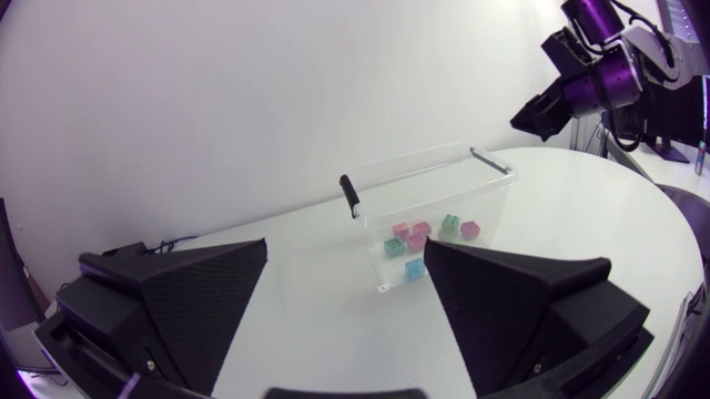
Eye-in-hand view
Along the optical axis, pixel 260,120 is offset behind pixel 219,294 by 0.56 m.
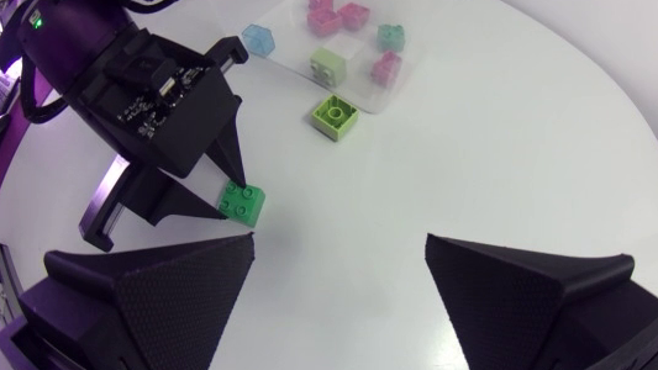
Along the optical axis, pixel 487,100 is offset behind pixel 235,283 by 0.19 m.
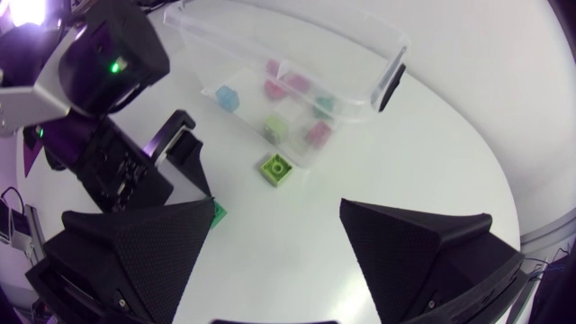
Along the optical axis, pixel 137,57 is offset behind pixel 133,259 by 0.04 m.
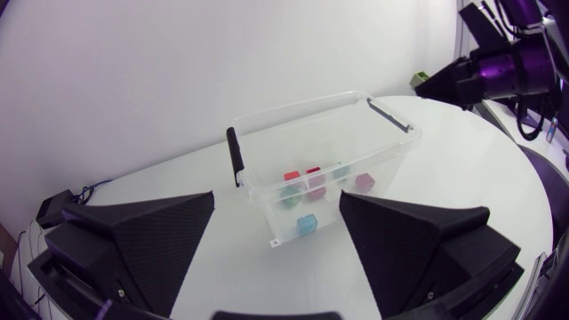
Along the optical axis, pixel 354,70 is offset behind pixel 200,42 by 0.22 m.
